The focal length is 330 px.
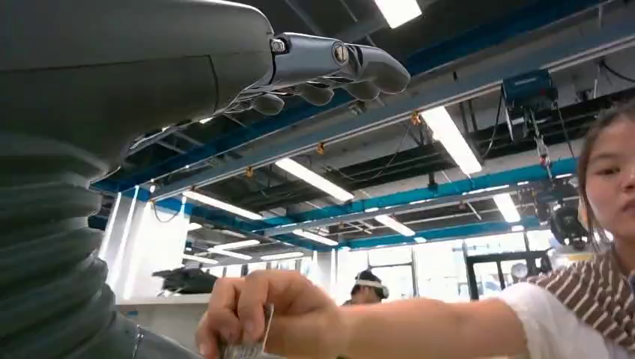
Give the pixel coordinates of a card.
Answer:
[248, 348]

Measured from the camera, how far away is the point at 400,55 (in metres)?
2.481

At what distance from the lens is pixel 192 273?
0.778 meters

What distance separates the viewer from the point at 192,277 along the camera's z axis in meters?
0.772
